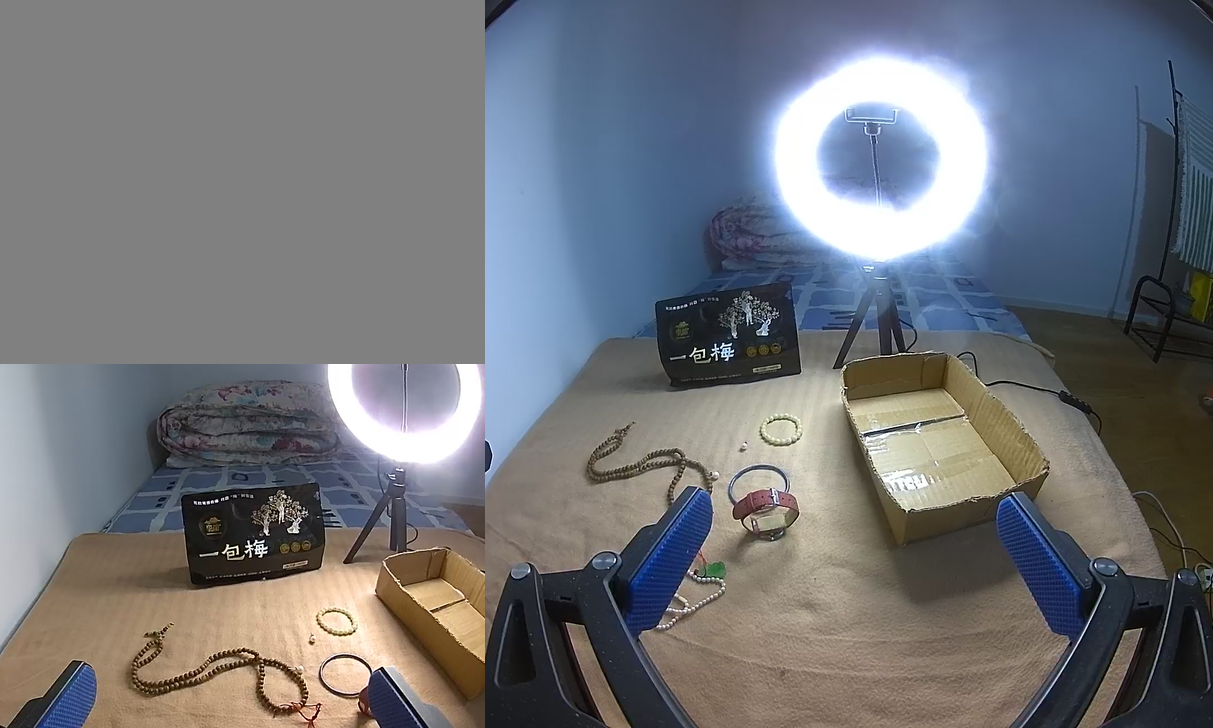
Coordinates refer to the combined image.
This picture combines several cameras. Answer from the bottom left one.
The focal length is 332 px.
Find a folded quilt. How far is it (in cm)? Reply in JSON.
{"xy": [248, 421], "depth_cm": 115.4}
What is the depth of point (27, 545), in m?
0.530
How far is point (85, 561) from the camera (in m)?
0.636
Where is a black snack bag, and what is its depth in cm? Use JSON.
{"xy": [254, 534], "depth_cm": 54.0}
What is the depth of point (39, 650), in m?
0.432
